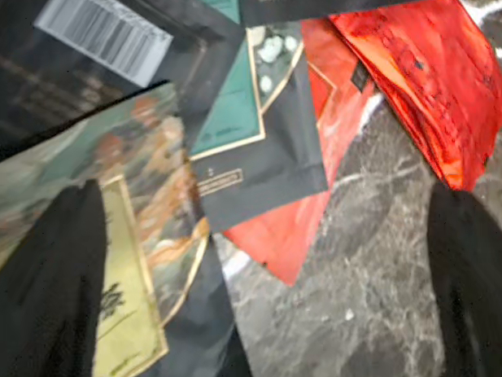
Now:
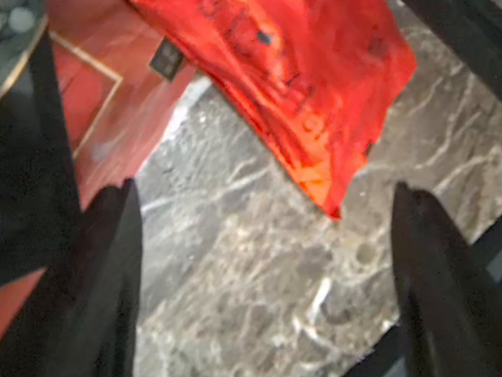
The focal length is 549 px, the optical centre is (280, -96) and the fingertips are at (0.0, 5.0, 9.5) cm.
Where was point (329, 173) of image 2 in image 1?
[461, 171]
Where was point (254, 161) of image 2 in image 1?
[410, 158]
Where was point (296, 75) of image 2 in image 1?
[439, 92]
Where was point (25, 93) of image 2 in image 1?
[299, 86]
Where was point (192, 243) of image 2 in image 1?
[376, 209]
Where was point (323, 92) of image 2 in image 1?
[456, 107]
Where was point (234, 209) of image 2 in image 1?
[400, 191]
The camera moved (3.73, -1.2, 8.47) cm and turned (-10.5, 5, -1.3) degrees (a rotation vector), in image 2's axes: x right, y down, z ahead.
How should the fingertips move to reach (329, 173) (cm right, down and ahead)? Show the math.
Match in image 1: (461, 171)
Lens distortion: small
Corrected for the turn = (461, 171) rotated by (10.5, -5, 1.3) degrees = (395, 54)
Parallax in y = 54 - 173 = -119 px
Pixels from centre = 54 - (-96) = 150 px
Depth = (focal length · move down - pixels from centre · move ahead) / parallax = (549 · (-1.2) - 150 · 8.47) / (-119) = (-658.8 - 1270.5) / (-119) = -1929.3 / (-119) = 16.2 cm
Right of the camera ≈ 1.5 cm
Down from the camera ≈ 7.4 cm
From the fingertips = (right, down, depth) - fingertips = (1.5, 7.4, 16.2) - (0.0, 5.0, 9.5) = (1.5, 2.4, 6.7) cm
Between the fingers? no
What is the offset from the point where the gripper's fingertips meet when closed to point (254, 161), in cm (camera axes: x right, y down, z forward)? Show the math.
Match in image 1: (410, 158)
Lens distortion: small
Corrected for the turn = (410, 158) rotated by (10.5, -5, 1.3) degrees = (349, 43)
Parallax in y = 43 - 161 = -118 px
Pixels from centre = 43 - (-96) = 139 px
Depth = (focal length · move down - pixels from centre · move ahead) / parallax = (549 · (-1.2) - 139 · 8.47) / (-118) = (-658.8 - 1177.33) / (-118) = -1836.13 / (-118) = 15.6 cm
Right of the camera ≈ -0.7 cm
Down from the camera ≈ 6.9 cm
From the fingertips = (right, down, depth) - fingertips = (-0.7, 6.9, 15.6) - (0.0, 5.0, 9.5) = (-0.7, 1.9, 6.1) cm
Between the fingers? no
